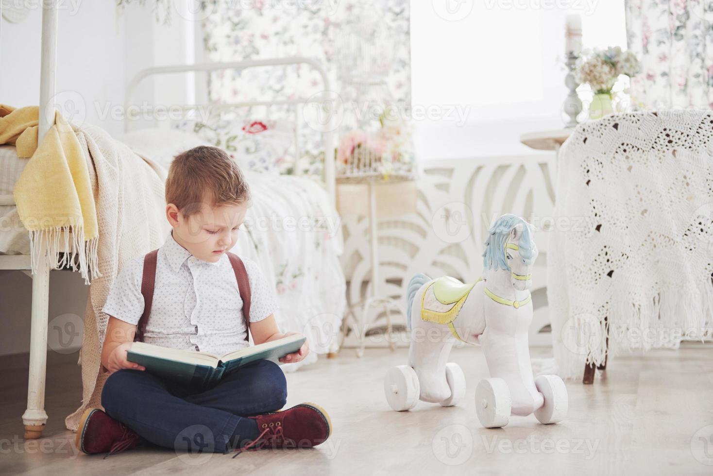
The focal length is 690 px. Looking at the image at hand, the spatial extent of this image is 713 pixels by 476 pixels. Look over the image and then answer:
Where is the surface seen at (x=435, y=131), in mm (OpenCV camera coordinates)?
(361, -488, 3150)

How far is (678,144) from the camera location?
1725 mm

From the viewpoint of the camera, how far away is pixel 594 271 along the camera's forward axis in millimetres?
1755

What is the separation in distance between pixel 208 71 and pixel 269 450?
8.13ft

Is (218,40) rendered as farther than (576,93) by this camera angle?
Yes

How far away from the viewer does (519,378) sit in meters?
1.22

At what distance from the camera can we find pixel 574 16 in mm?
2381

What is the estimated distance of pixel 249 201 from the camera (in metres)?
1.23

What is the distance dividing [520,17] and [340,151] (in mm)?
1077

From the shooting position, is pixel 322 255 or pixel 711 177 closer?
pixel 711 177

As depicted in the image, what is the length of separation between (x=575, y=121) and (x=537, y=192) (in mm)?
499

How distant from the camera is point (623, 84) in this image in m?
2.77

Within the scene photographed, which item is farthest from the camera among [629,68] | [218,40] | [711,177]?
[218,40]

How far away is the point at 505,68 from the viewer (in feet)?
10.2

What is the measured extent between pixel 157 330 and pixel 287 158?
1.96m

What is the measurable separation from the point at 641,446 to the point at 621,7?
2.30 m

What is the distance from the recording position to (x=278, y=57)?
3180mm

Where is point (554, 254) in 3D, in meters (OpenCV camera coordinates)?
(0.54, 0.04, 1.87)

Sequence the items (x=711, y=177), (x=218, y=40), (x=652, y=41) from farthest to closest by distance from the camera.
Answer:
(x=218, y=40) → (x=652, y=41) → (x=711, y=177)

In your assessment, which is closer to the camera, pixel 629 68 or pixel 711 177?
pixel 711 177

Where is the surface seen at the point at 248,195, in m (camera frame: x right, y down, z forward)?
(-0.19, -0.08, 1.21)

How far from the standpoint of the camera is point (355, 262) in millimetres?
2998

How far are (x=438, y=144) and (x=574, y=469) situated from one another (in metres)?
2.33
